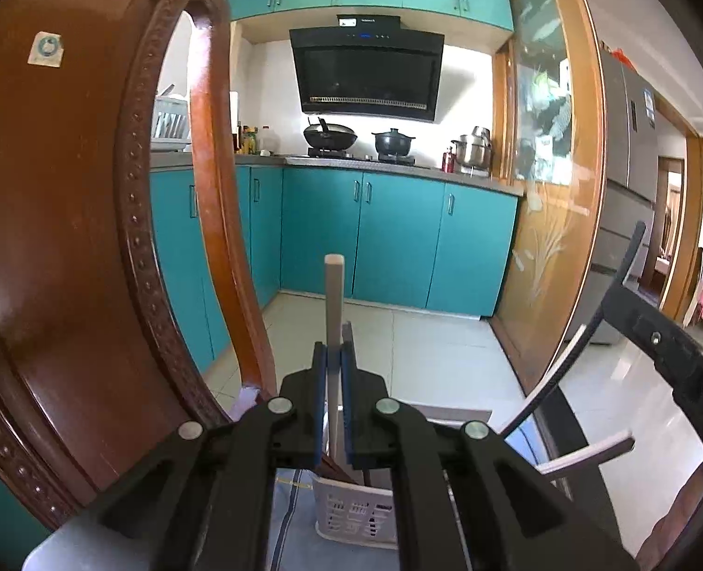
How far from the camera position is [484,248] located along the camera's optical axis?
148.8 cm

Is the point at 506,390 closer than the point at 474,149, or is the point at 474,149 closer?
the point at 506,390

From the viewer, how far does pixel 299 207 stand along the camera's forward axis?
1492 mm

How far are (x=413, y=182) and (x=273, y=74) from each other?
1.297m

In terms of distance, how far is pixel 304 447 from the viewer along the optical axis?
0.069 m

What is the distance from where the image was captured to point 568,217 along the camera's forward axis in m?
0.932

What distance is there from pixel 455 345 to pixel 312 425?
1.505 meters

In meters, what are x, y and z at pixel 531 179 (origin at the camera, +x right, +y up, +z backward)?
(1.003, 0.577, -1.288)

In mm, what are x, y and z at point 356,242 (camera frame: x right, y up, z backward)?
(30, 233, -1539)

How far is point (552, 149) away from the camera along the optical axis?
1.029 metres

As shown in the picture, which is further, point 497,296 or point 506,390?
point 497,296

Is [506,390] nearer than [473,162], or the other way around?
[506,390]

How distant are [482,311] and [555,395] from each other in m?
0.709

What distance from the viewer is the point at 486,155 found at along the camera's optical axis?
1635 millimetres

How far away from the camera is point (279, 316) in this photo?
5.079 feet

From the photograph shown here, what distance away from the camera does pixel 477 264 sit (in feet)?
4.999

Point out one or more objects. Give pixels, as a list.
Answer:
- pale wooden stick [333, 296]
- white perforated basket [357, 515]

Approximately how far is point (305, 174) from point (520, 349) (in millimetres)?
1431
